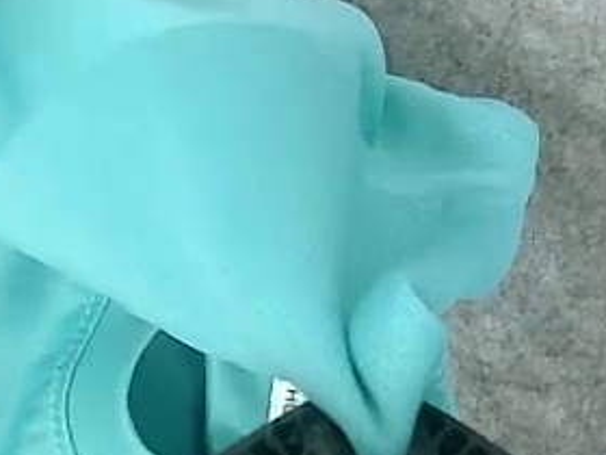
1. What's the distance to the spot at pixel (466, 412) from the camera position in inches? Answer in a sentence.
The distance from the camera to the spot at pixel (466, 412) comes out to 10.3 inches.
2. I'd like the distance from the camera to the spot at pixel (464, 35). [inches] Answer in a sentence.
The distance from the camera to the spot at pixel (464, 35) comes out to 10.0 inches.
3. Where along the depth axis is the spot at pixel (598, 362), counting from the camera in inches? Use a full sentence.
The spot at pixel (598, 362) appears at a camera distance of 10.4 inches.
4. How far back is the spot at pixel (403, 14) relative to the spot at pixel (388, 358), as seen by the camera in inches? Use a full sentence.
Relative to the spot at pixel (388, 358), the spot at pixel (403, 14) is further back by 4.6 inches.
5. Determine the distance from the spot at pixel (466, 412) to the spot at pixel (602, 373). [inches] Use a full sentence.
The straight-line distance between the spot at pixel (466, 412) and the spot at pixel (602, 373) is 1.6 inches.
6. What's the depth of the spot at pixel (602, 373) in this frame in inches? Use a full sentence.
The camera is separated from the spot at pixel (602, 373) by 10.5 inches.
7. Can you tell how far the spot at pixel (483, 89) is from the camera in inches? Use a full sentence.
The spot at pixel (483, 89) is at a depth of 10.0 inches.
